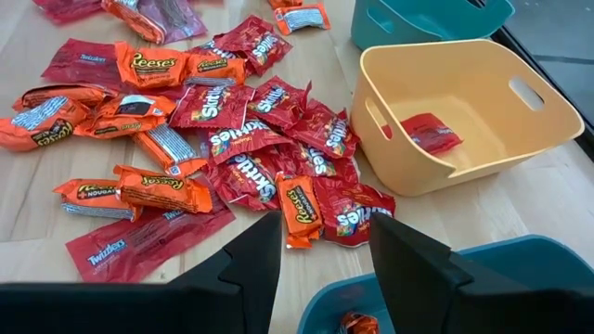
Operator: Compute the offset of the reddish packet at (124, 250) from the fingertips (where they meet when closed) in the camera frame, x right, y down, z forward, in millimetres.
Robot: [-137, 41, 108]
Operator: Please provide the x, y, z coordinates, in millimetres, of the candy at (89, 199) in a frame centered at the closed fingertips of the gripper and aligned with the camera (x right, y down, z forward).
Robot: [-167, 5, 115]
